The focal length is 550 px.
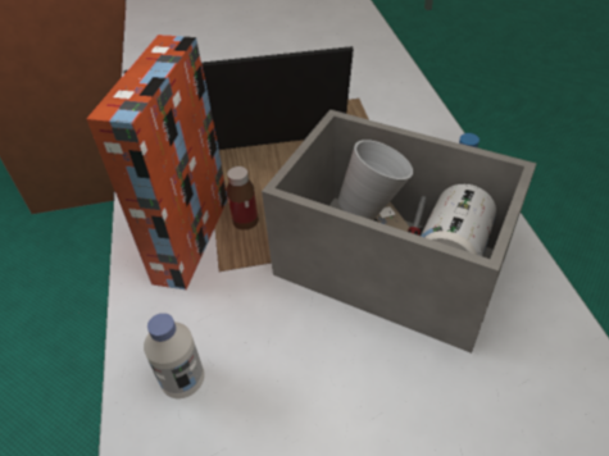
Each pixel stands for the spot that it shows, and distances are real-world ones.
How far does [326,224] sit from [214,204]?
26.3 cm

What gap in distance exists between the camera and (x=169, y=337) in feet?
2.036

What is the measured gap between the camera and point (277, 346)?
73.5 cm

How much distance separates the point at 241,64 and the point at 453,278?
1.516ft

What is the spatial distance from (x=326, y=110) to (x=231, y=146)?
194 millimetres

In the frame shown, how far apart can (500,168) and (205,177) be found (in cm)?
42.2

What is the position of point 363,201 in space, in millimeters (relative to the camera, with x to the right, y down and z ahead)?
(78, -35, 721)

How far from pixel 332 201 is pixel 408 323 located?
0.267m

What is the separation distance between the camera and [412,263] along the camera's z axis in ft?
2.132

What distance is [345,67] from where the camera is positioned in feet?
2.884

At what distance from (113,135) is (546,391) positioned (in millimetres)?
599

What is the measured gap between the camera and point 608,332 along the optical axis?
1.669 m

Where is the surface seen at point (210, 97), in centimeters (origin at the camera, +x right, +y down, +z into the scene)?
(-15.5, -21.5, 90.0)

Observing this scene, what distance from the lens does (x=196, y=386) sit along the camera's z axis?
27.17 inches

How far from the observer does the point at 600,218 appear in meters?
1.998

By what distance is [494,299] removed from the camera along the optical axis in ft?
2.531

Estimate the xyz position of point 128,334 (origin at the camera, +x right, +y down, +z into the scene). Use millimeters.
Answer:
(-241, 147, 758)

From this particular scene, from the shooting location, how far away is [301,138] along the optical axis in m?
1.039
